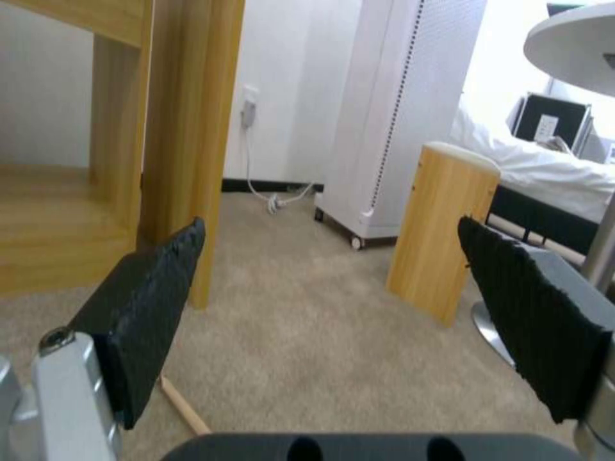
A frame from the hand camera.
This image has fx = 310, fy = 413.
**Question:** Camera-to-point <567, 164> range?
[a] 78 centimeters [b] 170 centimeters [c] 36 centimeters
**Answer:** b

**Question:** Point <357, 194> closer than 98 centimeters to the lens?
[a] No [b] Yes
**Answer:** a

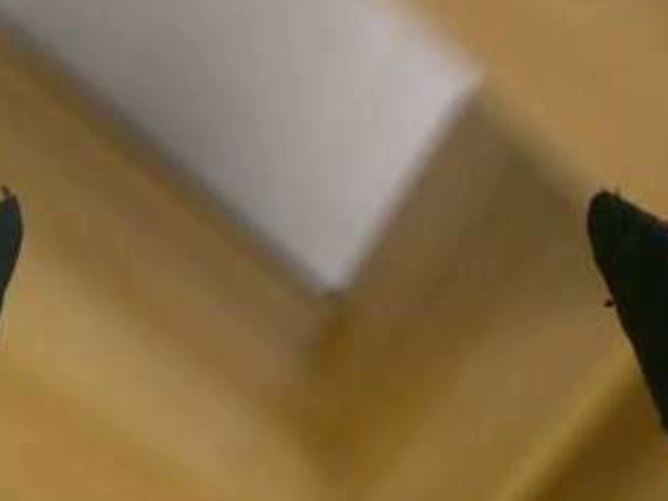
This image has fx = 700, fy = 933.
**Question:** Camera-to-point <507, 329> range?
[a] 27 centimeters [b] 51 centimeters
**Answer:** b

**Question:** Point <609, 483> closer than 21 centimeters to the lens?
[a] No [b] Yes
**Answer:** a

